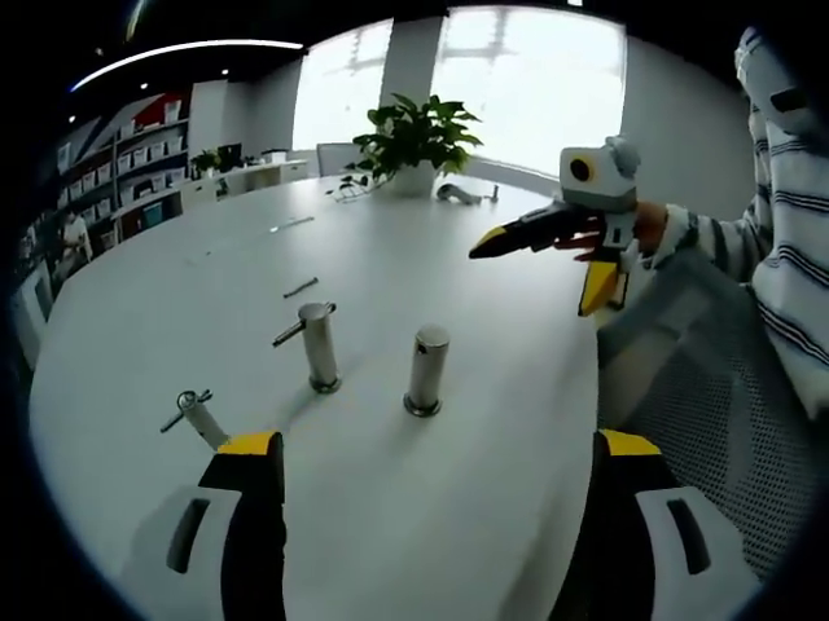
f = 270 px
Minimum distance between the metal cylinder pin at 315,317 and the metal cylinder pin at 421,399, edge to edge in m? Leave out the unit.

0.047

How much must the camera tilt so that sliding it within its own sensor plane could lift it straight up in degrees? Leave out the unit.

34

